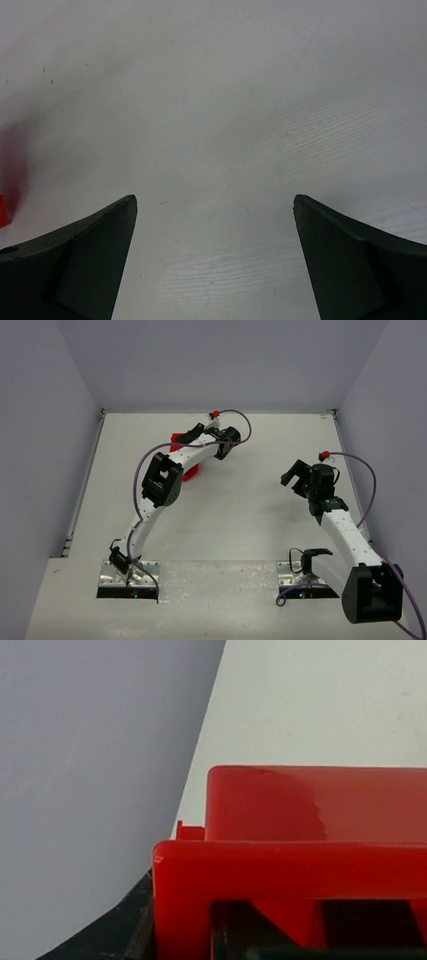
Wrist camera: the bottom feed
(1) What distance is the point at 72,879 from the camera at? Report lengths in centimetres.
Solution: About 53.7 cm from the camera.
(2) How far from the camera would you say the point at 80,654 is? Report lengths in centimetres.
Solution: Its depth is about 47.5 cm.
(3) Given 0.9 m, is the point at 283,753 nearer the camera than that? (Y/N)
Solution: Y
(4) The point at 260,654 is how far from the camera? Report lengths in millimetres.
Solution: Around 456 mm.
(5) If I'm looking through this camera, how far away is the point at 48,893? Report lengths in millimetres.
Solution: Around 530 mm.
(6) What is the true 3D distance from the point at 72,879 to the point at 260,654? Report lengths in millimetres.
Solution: It comes to 302 mm.
